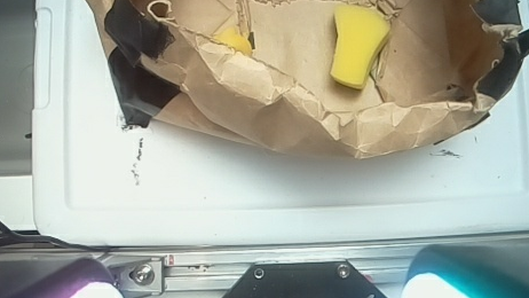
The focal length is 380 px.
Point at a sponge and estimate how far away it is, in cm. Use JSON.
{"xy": [358, 46], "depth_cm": 26.9}
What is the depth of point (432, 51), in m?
0.290
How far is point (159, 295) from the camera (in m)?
0.289
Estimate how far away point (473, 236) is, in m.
0.286
